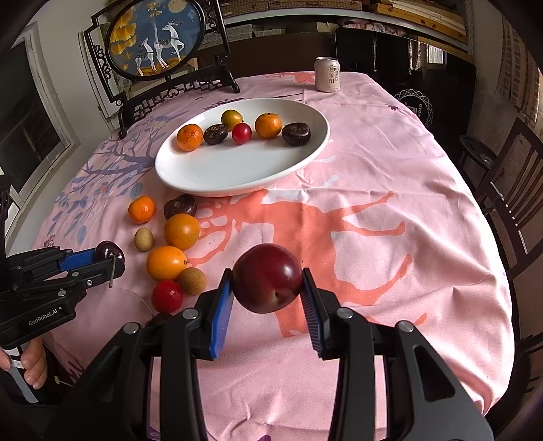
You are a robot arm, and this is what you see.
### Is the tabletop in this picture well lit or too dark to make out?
The tabletop is well lit and easy to make out.

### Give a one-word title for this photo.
Fruit

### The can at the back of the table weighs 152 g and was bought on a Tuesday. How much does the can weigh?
152 g

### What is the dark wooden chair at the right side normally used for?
Sitting on

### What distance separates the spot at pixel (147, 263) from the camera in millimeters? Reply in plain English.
The camera is 168 mm from the spot at pixel (147, 263).

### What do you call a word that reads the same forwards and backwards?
A palindrome

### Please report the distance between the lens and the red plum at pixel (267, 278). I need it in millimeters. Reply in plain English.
Estimated at 100 mm.

